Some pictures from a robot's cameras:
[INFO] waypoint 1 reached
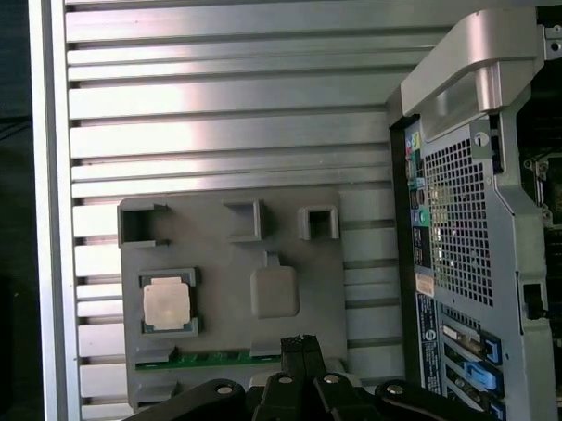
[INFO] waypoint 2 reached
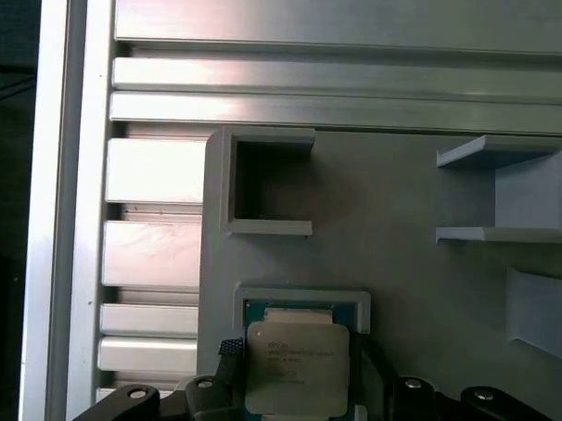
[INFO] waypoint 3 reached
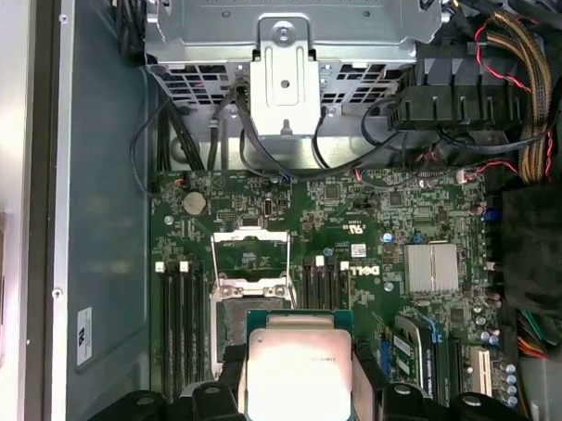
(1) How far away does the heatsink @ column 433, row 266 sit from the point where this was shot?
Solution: 13 inches
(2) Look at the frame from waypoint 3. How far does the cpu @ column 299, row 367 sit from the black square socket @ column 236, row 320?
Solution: 7 inches
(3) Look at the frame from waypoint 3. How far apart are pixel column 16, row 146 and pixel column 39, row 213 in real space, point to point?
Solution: 9 inches
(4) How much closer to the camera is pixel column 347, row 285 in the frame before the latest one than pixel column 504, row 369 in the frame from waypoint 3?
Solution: 6 inches
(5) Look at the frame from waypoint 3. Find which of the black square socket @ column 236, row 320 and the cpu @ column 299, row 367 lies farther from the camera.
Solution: the black square socket
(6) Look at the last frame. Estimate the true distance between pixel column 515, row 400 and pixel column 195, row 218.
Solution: 13 inches
